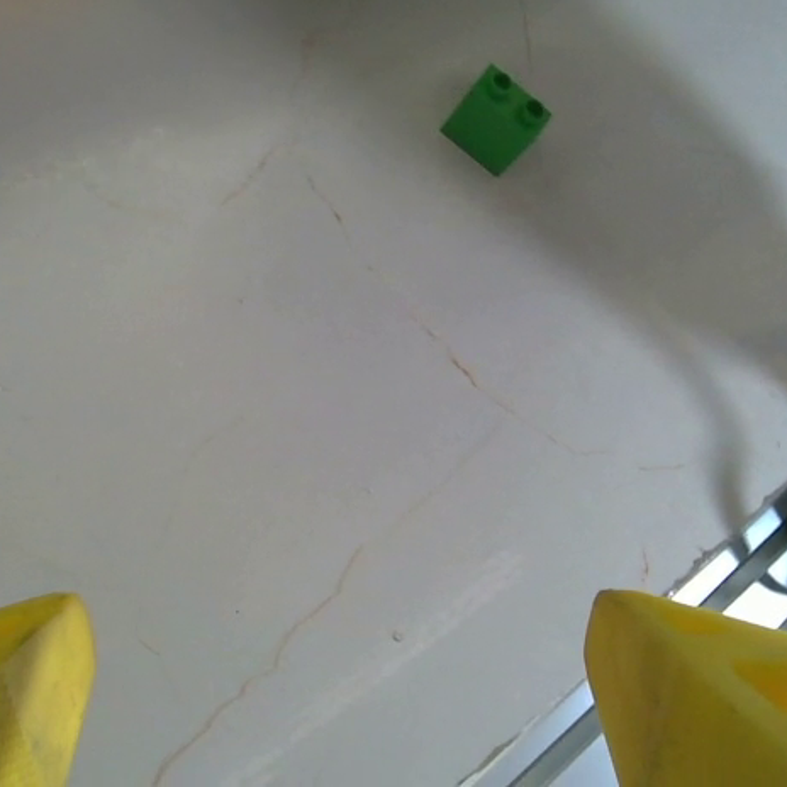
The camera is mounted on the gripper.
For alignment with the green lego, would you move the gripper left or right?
right

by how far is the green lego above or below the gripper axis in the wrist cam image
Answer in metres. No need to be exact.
0.05 meters up

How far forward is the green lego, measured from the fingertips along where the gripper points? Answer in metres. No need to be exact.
0.20 meters

